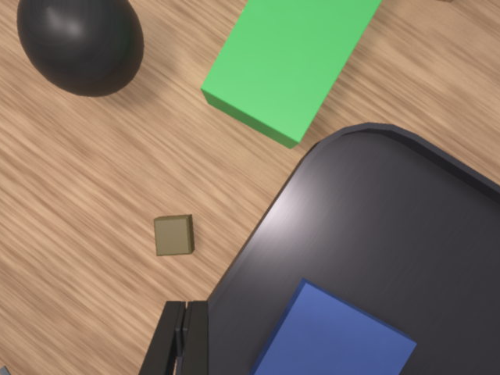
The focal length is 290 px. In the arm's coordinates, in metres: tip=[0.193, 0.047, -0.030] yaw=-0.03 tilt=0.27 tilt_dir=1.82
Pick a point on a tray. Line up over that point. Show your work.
Tray: pixel (397, 258)
Spot straight below the gripper: (205, 273)
Error right in the picture ≈ 0.108 m
Error up in the picture ≈ 0.012 m
Picture right, in the arm's axes = (cos(yaw), sin(yaw)) = (cos(-0.03), sin(-0.03)) = (1.000, -0.030)
Picture up, in the arm's axes = (-sin(yaw), cos(yaw)) = (0.030, 1.000)
Move = error right × picture right + error up × picture up = 0.108 × (1.000, -0.030) + 0.012 × (0.030, 1.000) = (0.108, 0.009) m
Goal = tip + move = (0.193, 0.047) + (0.108, 0.009) = (0.301, 0.056) m
Length of the move = √(0.108² + 0.009²) = 0.108 m
Lined up before the move (within 0.02 m)? 0.108 ≥ 0.02, so no
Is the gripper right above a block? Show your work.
Block: pixel (174, 235)
Spot straight below the gripper: (205, 273)
Error right in the picture ≈ -0.016 m
Error up in the picture ≈ 0.026 m
Picture right, in the arm's axes = (cos(yaw), sin(yaw)) = (cos(-0.03), sin(-0.03)) = (1.000, -0.030)
Picture up, in the arm's axes = (-sin(yaw), cos(yaw)) = (0.030, 1.000)
Move = error right × picture right + error up × picture up = -0.016 × (1.000, -0.030) + 0.026 × (0.030, 1.000) = (-0.015, 0.026) m
Goal = tip + move = (0.193, 0.047) + (-0.015, 0.026) = (0.178, 0.073) m
Length of the move = √((-0.015)² + 0.026²) = 0.030 m
Lined up (within 0.02 m)? 0.030 ≥ 0.02, so no
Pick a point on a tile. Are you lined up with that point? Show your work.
Tile: pixel (330, 339)
Spot straight below the gripper: (205, 273)
Error right in the picture ≈ 0.069 m
Error up in the picture ≈ -0.030 m
Picture right, in the arm's axes = (cos(yaw), sin(yaw)) = (cos(-0.03), sin(-0.03)) = (1.000, -0.030)
Picture up, in the arm's axes = (-sin(yaw), cos(yaw)) = (0.030, 1.000)
Move = error right × picture right + error up × picture up = 0.069 × (1.000, -0.030) + (-0.030) × (0.030, 1.000) = (0.068, -0.032) m
Goal = tip + move = (0.193, 0.047) + (0.068, -0.032) = (0.261, 0.015) m
Length of the move = √(0.068² + (-0.032)²) = 0.075 m
Lined up (within 0.02 m)? 0.075 ≥ 0.02, so no
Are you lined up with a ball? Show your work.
Ball: pixel (82, 43)
Spot straight below the gripper: (205, 273)
Error right in the picture ≈ -0.044 m
Error up in the picture ≈ 0.115 m
Picture right, in the arm's axes = (cos(yaw), sin(yaw)) = (cos(-0.03), sin(-0.03)) = (1.000, -0.030)
Picture up, in the arm's axes = (-sin(yaw), cos(yaw)) = (0.030, 1.000)
Move = error right × picture right + error up × picture up = -0.044 × (1.000, -0.030) + 0.115 × (0.030, 1.000) = (-0.041, 0.116) m
Goal = tip + move = (0.193, 0.047) + (-0.041, 0.116) = (0.152, 0.163) m
Length of the move = √((-0.041)² + 0.116²) = 0.123 m
Lined up (within 0.02 m)? 0.123 ≥ 0.02, so no
